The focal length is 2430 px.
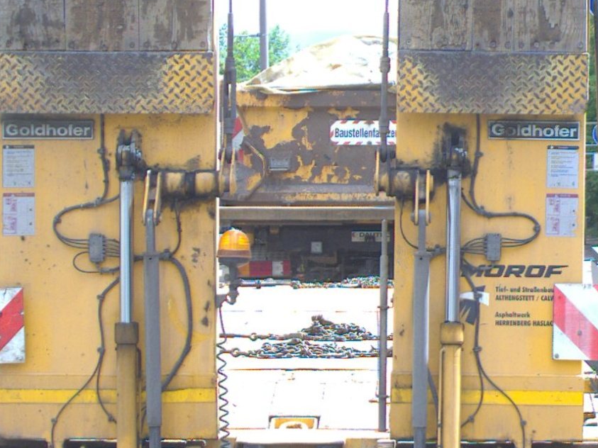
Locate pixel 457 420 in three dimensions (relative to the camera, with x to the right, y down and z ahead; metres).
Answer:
(0.58, 0.72, 8.92)

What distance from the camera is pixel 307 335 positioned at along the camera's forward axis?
13.7 metres

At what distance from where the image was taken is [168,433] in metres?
8.90

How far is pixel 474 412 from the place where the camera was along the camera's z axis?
344 inches

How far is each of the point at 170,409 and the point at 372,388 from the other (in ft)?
5.12

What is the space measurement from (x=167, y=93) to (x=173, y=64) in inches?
4.4

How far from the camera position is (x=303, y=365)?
37.1ft

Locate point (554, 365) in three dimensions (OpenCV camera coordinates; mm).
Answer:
(981, 539, 9312)

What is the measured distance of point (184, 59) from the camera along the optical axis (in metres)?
8.91

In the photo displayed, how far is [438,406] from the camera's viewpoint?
888 centimetres

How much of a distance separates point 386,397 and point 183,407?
1162 mm

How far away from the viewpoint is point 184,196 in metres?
8.96

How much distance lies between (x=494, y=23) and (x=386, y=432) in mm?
1639

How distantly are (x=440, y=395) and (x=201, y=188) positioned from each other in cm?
117

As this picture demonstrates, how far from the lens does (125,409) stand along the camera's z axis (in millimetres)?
9169

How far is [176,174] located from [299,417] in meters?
1.23

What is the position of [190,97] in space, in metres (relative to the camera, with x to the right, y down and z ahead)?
(-0.40, -0.46, 8.95)

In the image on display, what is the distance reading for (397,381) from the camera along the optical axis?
10582mm
